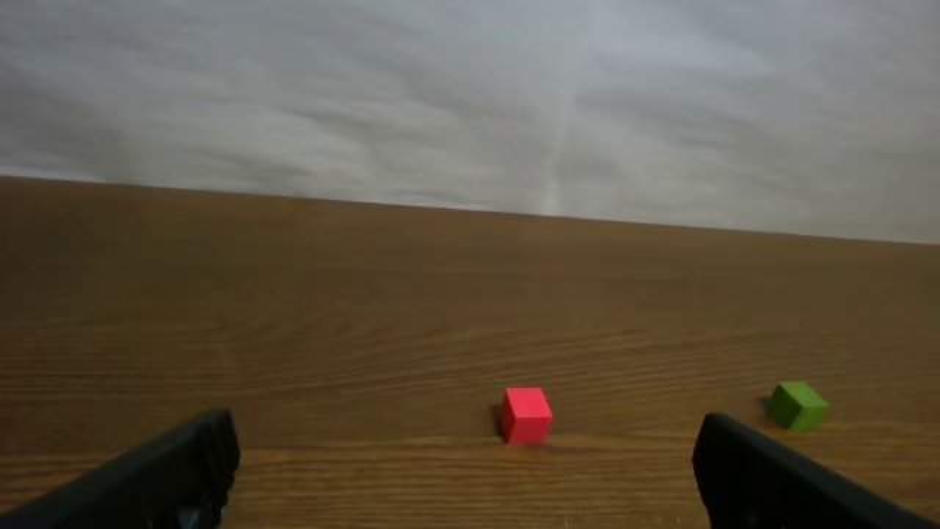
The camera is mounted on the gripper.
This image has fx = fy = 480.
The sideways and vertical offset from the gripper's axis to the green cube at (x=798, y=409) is 25 cm to the right and 19 cm down.
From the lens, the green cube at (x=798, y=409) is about 36 cm away.
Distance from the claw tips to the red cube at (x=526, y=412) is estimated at 23 cm.
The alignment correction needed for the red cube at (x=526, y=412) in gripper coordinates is 3 cm to the right and 15 cm down.
